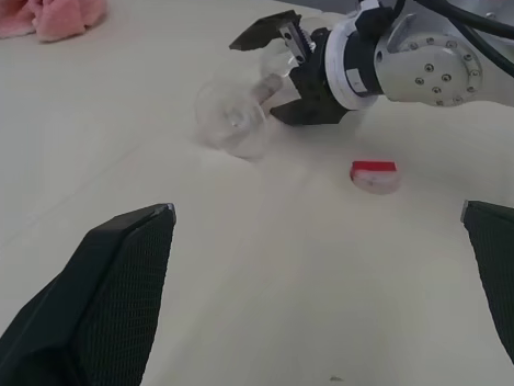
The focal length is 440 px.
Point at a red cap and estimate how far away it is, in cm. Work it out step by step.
Location: (375, 173)
Edges: (350, 177), (399, 177)
Apparent span = 399 - 350 = 49 px
True span: about 3.7 cm
Depth = focal length * true span / apparent span = 440 * 3.7 / 49 = 33.2 cm
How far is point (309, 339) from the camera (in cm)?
24.2
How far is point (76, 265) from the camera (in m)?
0.069
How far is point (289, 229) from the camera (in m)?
0.307
